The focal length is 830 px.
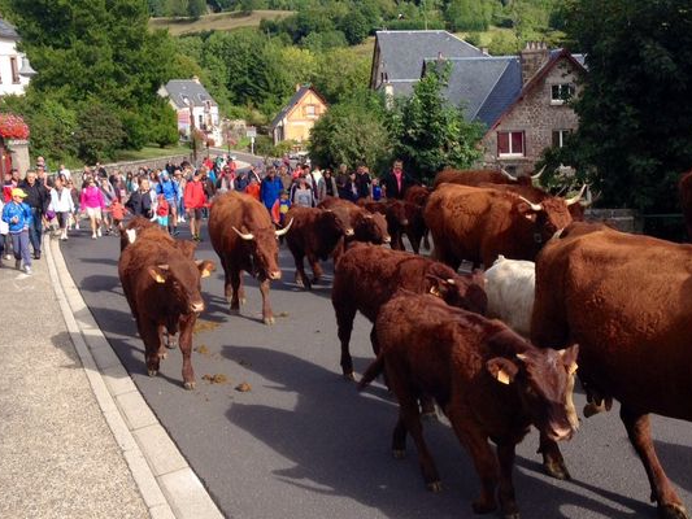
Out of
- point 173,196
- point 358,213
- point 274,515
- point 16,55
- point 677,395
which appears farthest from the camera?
point 16,55

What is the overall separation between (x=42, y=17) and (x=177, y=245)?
43.7 m

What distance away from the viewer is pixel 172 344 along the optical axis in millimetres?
10583

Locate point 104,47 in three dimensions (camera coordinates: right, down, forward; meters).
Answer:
(-13.82, -12.15, 47.61)

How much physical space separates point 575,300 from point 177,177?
19.4 metres

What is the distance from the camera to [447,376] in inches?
228

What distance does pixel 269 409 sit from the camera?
808cm

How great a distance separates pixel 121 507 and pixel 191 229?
15.7 m

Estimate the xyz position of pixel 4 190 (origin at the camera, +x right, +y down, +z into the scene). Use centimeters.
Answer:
(-745, -151, 1815)

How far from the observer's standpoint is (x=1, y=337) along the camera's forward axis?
11.5 metres

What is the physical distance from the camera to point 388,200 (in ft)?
52.9

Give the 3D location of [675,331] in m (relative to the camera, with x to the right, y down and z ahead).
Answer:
(1.94, 0.42, 4.88)

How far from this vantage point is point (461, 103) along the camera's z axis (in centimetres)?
2217

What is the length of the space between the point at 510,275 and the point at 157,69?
4553 cm

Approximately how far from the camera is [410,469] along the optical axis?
6517mm

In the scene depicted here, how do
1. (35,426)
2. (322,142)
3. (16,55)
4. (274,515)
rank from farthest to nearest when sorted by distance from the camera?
(16,55) → (322,142) → (35,426) → (274,515)

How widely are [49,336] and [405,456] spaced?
6591 millimetres

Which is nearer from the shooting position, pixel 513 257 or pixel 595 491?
pixel 595 491

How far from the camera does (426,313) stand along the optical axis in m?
6.27

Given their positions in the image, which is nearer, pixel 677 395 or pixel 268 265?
pixel 677 395

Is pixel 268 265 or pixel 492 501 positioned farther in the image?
pixel 268 265

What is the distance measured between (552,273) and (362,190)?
44.3ft

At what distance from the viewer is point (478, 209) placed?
11.8 meters
